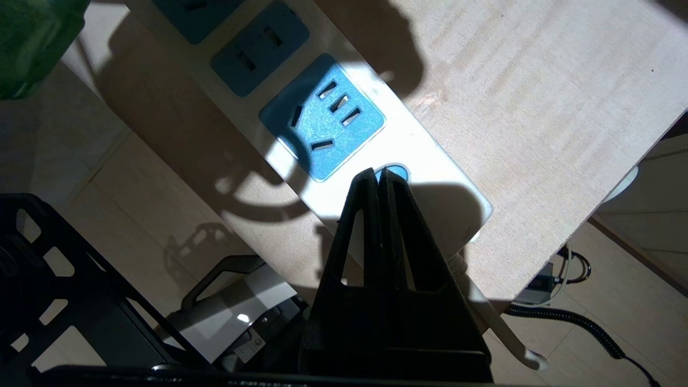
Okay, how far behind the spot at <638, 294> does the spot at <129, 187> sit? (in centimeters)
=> 24.4
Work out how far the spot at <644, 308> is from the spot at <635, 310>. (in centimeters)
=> 1.8
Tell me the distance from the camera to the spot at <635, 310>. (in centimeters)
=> 79.6
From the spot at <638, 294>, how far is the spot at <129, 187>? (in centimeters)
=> 137.1
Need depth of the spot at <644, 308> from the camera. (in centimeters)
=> 78.5
